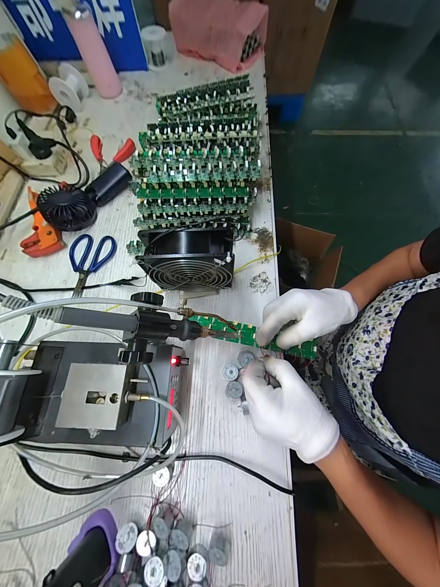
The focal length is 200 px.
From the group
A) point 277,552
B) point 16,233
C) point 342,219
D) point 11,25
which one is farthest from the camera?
point 342,219

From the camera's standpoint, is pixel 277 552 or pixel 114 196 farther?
pixel 114 196

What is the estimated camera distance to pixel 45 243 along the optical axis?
0.367 metres

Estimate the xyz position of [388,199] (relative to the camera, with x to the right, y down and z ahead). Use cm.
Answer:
(107.9, -60.2, 127.3)

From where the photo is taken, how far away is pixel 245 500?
0.256 meters

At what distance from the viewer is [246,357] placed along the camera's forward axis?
0.973 feet

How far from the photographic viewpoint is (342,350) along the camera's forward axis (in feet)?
0.979

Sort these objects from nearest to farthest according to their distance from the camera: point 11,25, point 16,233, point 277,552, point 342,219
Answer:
point 277,552 < point 16,233 < point 11,25 < point 342,219

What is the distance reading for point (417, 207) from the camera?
1251 mm

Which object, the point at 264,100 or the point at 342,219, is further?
the point at 342,219

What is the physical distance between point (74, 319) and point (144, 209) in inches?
10.61

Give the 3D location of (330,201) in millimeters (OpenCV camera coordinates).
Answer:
(699, -584, 1260)

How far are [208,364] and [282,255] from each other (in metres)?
0.781

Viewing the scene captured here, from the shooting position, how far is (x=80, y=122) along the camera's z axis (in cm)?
49.3

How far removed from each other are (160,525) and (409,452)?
0.288 m

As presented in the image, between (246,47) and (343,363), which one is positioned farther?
(246,47)

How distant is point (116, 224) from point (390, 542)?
23.31 inches

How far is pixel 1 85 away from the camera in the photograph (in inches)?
18.05

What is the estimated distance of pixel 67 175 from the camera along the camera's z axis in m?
0.444

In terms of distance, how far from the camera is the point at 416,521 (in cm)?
21.7

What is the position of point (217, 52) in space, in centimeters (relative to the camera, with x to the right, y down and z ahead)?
(-0.6, -62.2, 51.4)

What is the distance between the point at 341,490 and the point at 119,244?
48.4 cm

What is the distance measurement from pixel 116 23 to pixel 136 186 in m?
0.461
